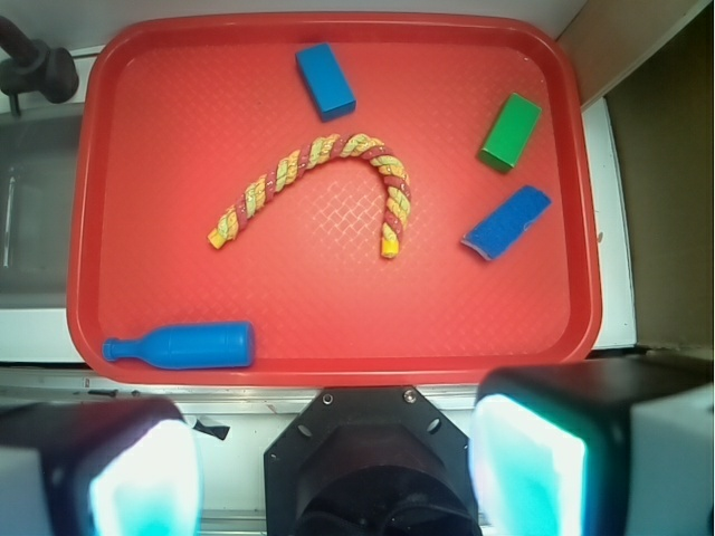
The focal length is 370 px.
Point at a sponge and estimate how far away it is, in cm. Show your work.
Pixel: (506, 222)
Edge pixels: (496, 210), (521, 236)
Size in pixels = sqrt((521 - 496)**2 + (236 - 210)**2) = 36 px
Actual size ~ 2.8 cm
Distance = focal length * actual size / size in pixels = 370 * 2.8 / 36 = 28.8 cm
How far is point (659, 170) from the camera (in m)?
0.27
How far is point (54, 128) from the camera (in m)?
0.29
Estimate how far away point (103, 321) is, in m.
0.28
